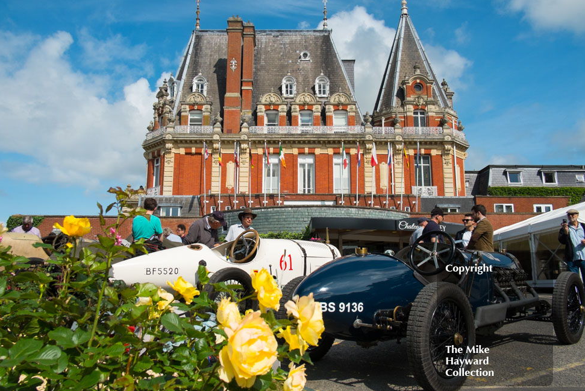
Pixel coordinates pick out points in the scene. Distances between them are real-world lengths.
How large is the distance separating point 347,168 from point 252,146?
321 inches

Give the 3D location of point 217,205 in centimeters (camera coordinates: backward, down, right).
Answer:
(-3244, 77, -582)

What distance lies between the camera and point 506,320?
522 cm

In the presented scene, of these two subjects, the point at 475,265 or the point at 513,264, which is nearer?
the point at 475,265

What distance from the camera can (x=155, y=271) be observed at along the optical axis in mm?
5954

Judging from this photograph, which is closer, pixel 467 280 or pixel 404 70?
pixel 467 280

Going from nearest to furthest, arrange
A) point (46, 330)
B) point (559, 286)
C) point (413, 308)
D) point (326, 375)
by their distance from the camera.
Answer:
1. point (46, 330)
2. point (413, 308)
3. point (326, 375)
4. point (559, 286)

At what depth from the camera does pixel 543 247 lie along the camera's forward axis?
47.8ft

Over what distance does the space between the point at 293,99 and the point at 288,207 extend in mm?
15741

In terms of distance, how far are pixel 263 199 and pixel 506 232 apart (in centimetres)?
2086

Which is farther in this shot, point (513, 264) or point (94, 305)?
point (513, 264)

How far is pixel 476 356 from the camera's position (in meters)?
4.67

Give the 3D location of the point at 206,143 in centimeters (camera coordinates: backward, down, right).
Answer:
(-3459, -433, -710)

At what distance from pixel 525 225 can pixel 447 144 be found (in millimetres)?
21735

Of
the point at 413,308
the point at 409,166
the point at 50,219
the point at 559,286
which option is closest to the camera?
the point at 413,308

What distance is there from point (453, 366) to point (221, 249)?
4019mm

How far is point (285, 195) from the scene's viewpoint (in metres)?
33.0

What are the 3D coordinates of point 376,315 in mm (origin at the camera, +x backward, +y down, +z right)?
(-3912, 1125, 784)

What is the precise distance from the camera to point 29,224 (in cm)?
870

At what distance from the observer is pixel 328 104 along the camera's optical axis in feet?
119

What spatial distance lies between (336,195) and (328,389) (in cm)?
2893

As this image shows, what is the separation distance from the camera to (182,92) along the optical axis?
3799cm

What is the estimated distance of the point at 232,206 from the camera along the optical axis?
32351mm
